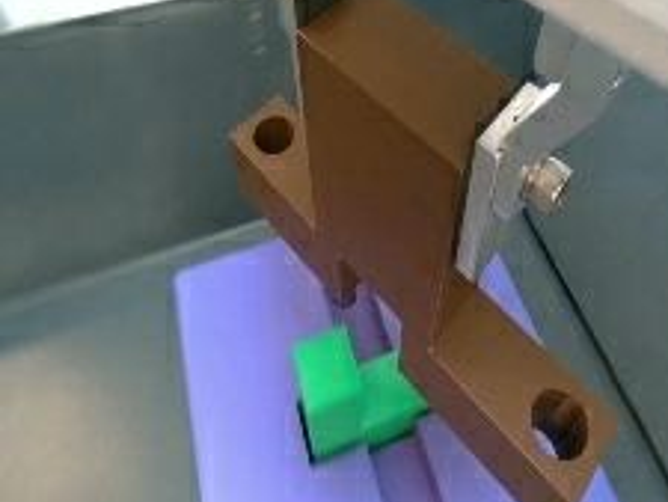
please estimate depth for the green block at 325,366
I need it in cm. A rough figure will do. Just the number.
24
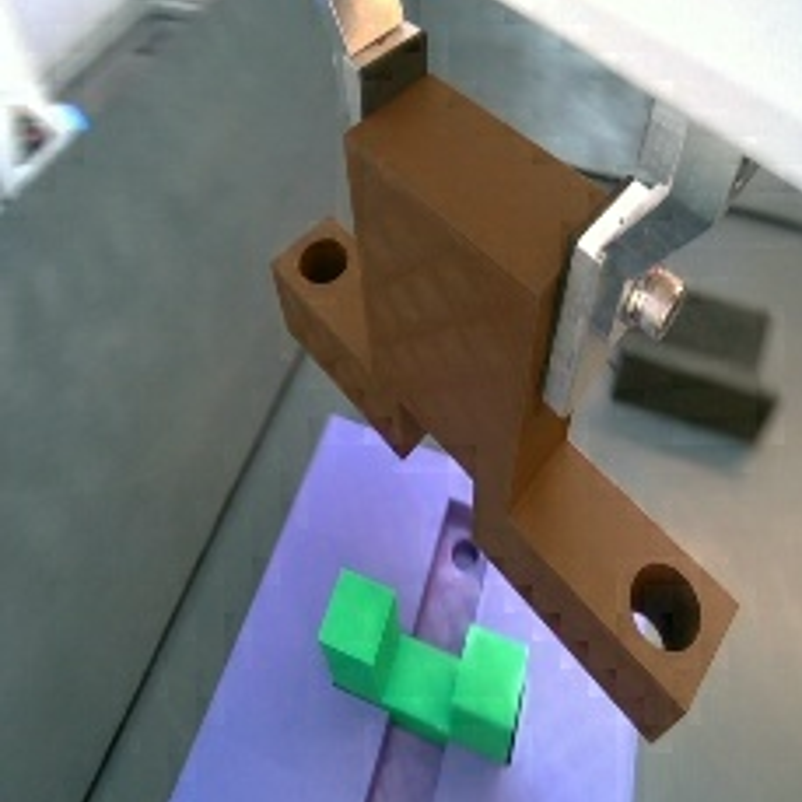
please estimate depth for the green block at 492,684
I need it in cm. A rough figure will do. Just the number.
26
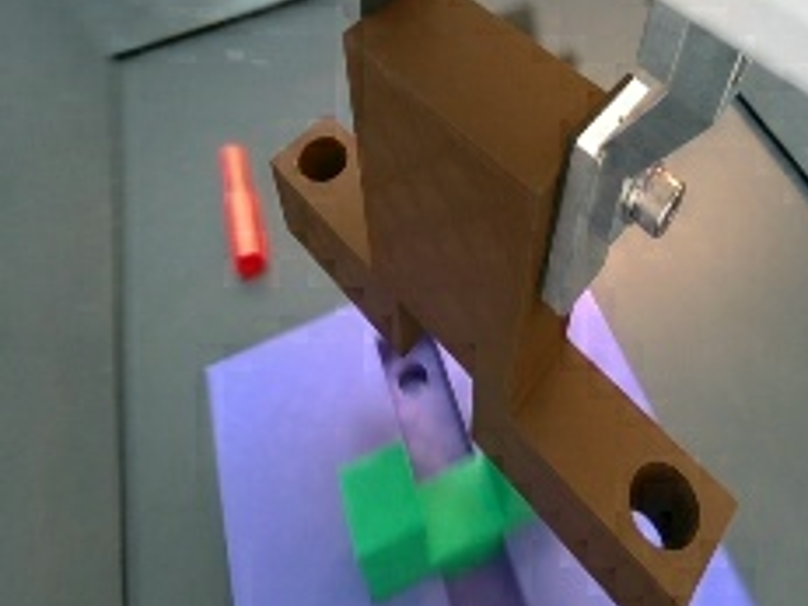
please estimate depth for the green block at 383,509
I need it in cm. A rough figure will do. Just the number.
23
